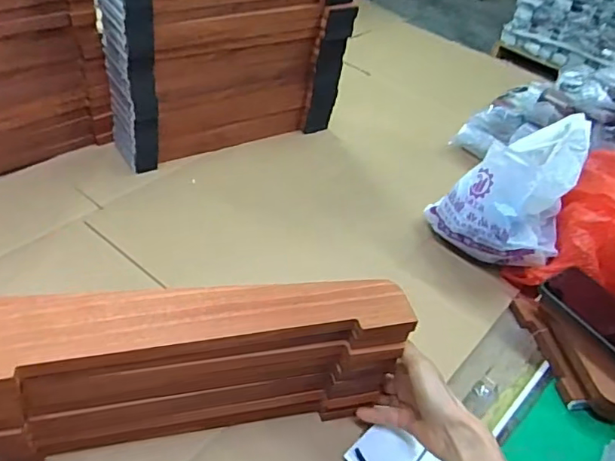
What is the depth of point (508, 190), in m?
0.624
